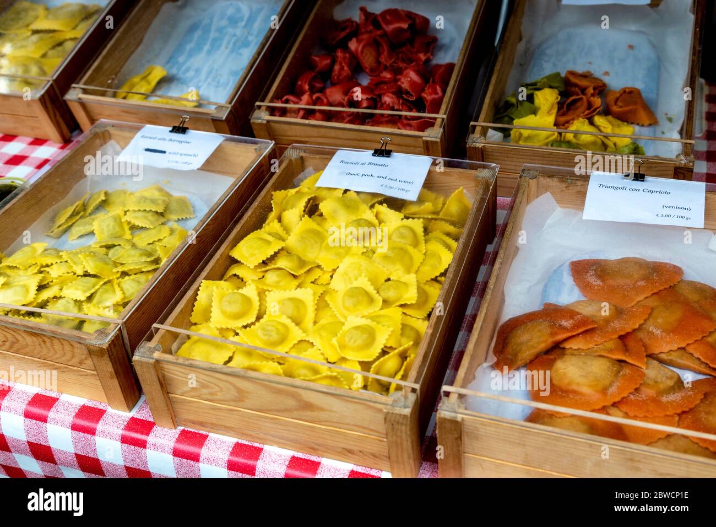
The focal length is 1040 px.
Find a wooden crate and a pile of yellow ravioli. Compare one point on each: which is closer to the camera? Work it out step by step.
Wooden crate: at (308, 400), depth ≈ 86.6 cm
Pile of yellow ravioli: at (331, 286), depth ≈ 97.5 cm
Compare the depths: 86.6 < 97.5
Answer: wooden crate
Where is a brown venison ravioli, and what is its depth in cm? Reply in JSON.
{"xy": [584, 380], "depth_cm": 85.1}
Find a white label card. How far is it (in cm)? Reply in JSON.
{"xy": [645, 200], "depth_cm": 98.1}
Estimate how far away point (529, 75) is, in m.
1.322
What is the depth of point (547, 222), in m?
1.018
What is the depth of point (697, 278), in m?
0.959
